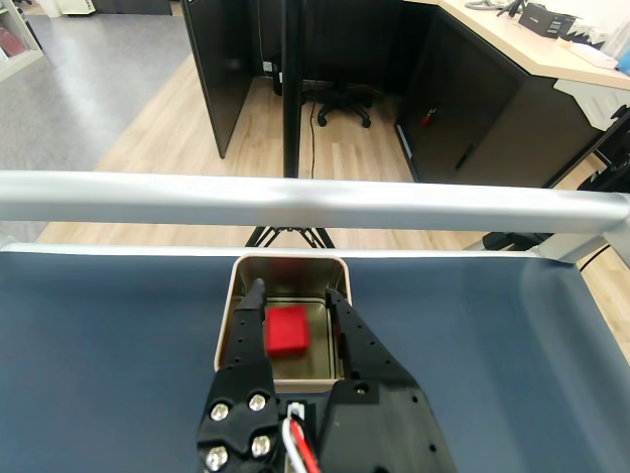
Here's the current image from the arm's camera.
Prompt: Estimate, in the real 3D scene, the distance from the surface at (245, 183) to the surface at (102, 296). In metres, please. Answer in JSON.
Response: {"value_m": 0.16}

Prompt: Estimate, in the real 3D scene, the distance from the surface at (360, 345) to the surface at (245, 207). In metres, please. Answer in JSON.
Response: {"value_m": 0.12}

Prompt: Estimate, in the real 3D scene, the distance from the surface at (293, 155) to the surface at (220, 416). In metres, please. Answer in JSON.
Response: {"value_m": 0.55}

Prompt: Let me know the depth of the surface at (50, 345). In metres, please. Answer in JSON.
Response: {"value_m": 0.18}

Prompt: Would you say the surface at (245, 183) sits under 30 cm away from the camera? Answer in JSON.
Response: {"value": true}

